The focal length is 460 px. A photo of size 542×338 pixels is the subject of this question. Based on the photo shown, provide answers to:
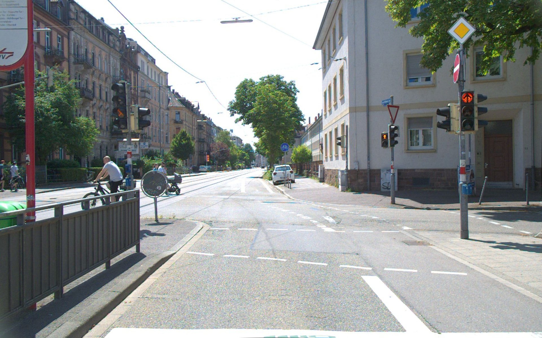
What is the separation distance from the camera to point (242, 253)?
26.4ft

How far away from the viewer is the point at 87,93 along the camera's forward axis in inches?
2038

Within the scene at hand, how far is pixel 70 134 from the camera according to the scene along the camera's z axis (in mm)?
37428

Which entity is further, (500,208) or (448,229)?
(500,208)

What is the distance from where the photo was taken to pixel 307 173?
163 ft

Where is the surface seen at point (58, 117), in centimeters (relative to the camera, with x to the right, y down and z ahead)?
(-1695, -366, 3555)

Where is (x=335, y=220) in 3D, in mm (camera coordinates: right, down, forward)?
(1719, 1489, 13042)

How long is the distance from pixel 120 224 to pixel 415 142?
18.6m

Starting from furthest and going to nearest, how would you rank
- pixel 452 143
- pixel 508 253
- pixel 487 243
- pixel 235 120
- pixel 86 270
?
pixel 235 120 > pixel 452 143 > pixel 487 243 > pixel 508 253 > pixel 86 270

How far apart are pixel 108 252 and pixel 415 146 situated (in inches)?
740

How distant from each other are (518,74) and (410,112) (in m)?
4.90

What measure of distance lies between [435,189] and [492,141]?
11.3ft

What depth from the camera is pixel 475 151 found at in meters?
21.2

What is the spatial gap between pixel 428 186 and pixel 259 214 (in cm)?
1120

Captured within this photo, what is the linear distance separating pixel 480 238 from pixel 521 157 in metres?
12.7

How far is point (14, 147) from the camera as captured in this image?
3974 centimetres

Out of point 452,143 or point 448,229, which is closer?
point 448,229

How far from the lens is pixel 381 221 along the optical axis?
41.3 ft

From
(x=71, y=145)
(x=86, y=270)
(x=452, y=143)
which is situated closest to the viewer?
(x=86, y=270)

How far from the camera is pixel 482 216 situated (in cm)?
1303

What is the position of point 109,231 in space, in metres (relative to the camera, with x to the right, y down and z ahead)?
(-2.25, 0.84, 6.17)

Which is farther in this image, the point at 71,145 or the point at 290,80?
the point at 290,80

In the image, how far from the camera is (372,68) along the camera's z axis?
22.9 m
